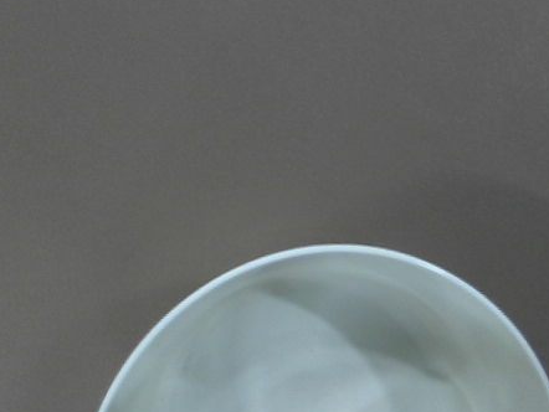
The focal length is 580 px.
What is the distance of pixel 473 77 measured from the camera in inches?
7.40

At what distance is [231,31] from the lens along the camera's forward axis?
0.18m

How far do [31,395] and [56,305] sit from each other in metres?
0.03

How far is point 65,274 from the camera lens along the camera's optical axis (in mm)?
176

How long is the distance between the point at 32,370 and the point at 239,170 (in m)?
0.09

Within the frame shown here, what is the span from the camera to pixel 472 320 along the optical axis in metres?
0.15

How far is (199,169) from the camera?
0.18 m

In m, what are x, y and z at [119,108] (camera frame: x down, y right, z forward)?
(-0.030, -0.047, 0.177)

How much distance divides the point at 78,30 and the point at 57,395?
11.0 centimetres

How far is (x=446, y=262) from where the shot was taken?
0.616 ft

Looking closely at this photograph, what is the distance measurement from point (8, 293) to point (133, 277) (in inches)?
1.44

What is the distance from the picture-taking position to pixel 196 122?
17.9 cm

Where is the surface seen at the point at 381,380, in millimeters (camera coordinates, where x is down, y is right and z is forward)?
(54, 33, 182)

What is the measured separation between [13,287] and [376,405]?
0.12 meters

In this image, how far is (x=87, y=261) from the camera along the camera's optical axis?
0.18m

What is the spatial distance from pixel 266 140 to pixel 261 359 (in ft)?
0.22

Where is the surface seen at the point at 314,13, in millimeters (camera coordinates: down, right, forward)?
(-62, 13, 182)

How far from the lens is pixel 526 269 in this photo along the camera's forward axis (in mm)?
190
